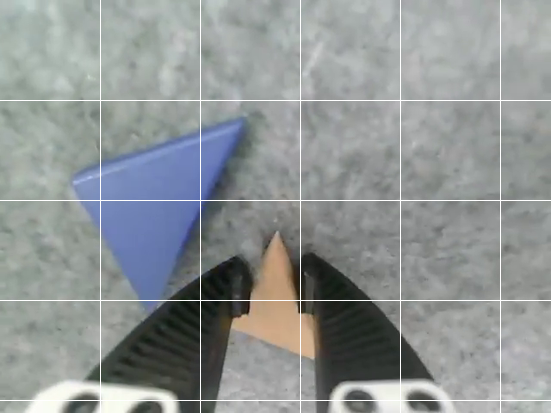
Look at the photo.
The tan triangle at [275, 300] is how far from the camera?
121 mm
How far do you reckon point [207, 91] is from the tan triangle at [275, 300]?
65 mm
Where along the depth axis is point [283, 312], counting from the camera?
122 mm
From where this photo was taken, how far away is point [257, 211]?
113 mm
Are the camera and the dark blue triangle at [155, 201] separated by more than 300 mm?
no
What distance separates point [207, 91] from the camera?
100 mm
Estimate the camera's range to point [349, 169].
106 mm
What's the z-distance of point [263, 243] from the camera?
118 mm
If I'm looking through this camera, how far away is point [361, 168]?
106 mm
